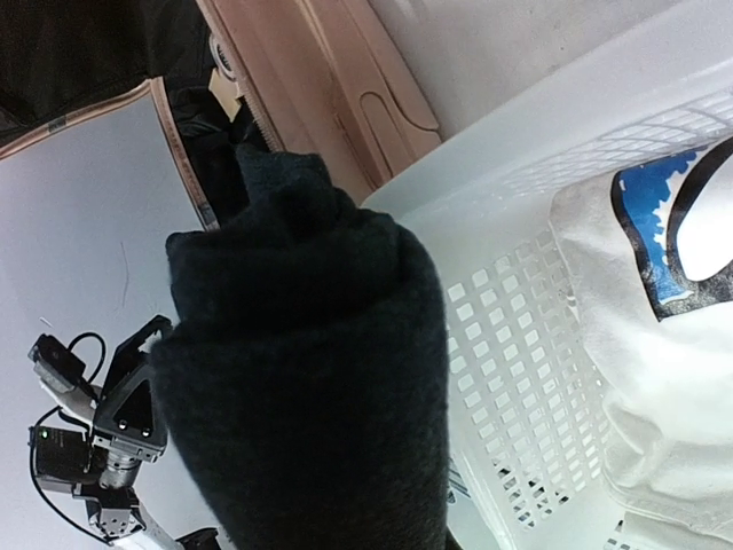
The photo places pixel (20,237) at a depth of 52 cm.
The photo places pixel (542,112) at a depth of 7 cm.
The photo places pixel (355,79) at a depth of 17 cm.
The photo places pixel (506,342) at a depth of 18 cm.
The photo places pixel (631,389) at a depth of 16 cm.
